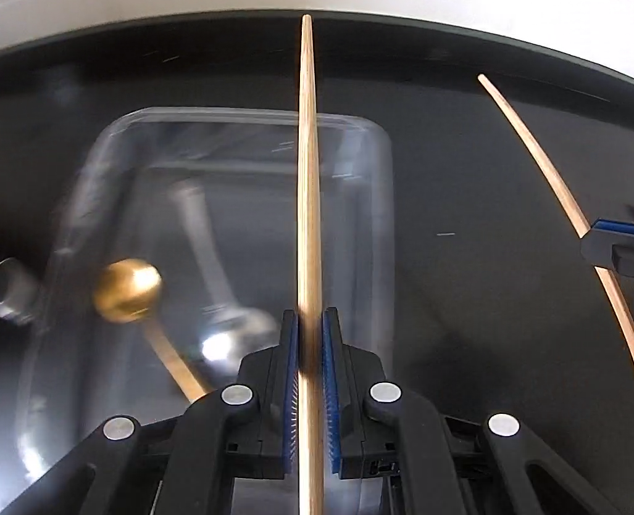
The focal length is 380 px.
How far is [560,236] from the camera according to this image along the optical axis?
0.220 meters

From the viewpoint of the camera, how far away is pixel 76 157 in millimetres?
228

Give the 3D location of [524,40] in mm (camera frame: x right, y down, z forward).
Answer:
(210, -212, 289)

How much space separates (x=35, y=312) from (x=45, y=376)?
4.1cm

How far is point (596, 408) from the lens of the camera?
171mm

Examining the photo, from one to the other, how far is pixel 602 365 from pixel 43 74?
20.78 inches

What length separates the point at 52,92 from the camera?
0.854 feet

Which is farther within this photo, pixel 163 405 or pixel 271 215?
pixel 271 215

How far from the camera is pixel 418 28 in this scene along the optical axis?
0.907ft

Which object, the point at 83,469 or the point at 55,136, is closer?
the point at 83,469

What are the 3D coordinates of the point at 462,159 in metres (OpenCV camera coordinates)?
(0.101, -0.067, 0.242)

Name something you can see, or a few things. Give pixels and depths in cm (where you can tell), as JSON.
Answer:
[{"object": "round black glossy tabletop", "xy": [458, 173], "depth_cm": 23.7}, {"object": "clear plastic rectangular tray", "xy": [366, 173]}]

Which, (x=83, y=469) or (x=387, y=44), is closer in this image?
(x=83, y=469)

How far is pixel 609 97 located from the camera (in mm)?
307

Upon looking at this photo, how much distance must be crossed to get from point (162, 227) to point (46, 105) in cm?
19.5

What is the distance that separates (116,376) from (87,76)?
0.268m

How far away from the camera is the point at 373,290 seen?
0.654 ft

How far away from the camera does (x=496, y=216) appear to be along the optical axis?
0.224 meters
